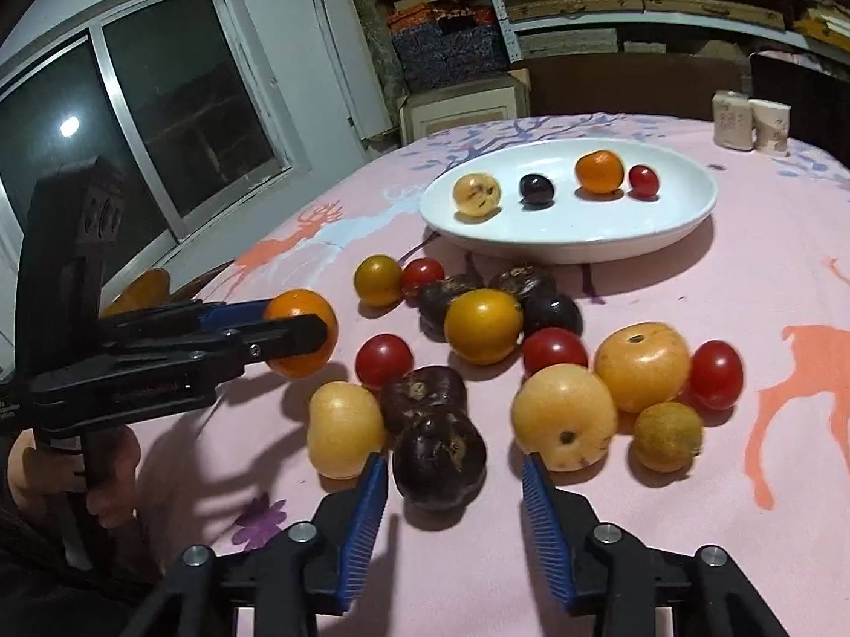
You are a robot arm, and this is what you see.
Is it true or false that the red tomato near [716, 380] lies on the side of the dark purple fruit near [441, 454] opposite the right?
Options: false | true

false

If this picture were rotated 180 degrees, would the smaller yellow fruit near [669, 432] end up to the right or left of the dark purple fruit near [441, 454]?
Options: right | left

left

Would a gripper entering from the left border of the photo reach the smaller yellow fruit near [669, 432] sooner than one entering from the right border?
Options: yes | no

no

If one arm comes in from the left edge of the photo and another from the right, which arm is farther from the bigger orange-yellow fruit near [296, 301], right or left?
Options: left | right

right

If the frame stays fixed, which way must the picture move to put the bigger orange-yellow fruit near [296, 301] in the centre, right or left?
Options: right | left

right

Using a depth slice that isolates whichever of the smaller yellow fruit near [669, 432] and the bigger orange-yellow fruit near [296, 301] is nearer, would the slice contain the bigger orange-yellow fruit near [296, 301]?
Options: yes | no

no

